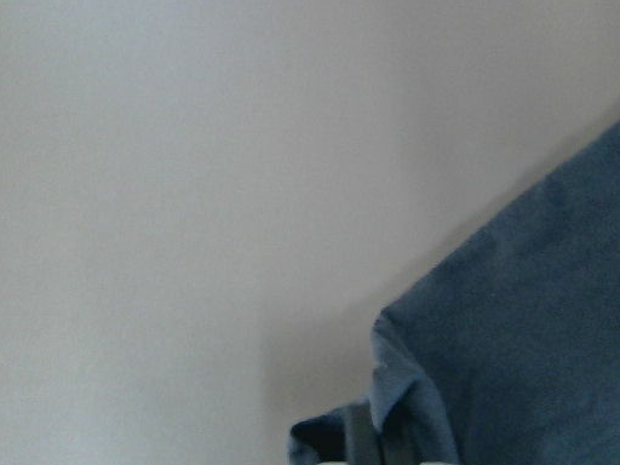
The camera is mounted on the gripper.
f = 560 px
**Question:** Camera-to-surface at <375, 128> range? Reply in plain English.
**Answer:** The camera is 7.8 inches from the surface at <375, 128>.

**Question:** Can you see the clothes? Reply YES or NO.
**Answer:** YES

